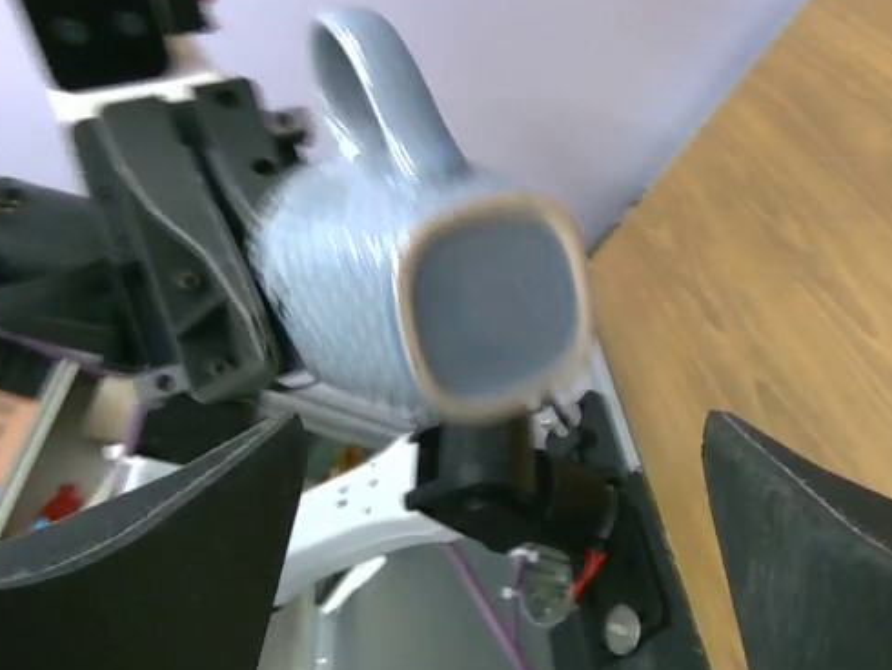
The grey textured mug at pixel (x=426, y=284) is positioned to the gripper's left.
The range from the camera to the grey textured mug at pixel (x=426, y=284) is 130 millimetres.
